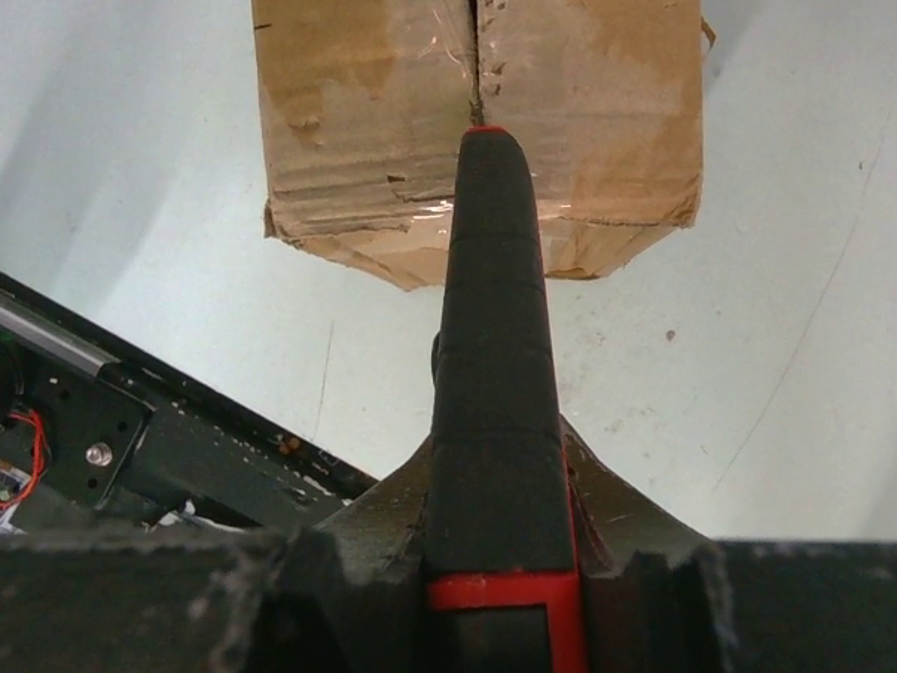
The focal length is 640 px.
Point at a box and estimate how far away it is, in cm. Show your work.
Location: (390, 67)
Edges: (264, 140), (701, 140)
Size in pixels = 701 − 264 = 437 px
Physical size ≈ 12.8 cm
Distance = focal length × physical size ÷ size in pixels = 640 × 12.8 ÷ 437 = 18.7 cm
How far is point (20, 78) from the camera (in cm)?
39.2
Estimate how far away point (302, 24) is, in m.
0.183
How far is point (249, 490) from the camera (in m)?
0.395
